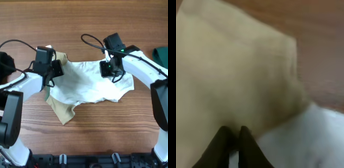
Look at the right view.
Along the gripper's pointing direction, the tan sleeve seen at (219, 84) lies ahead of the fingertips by 2.5 centimetres.
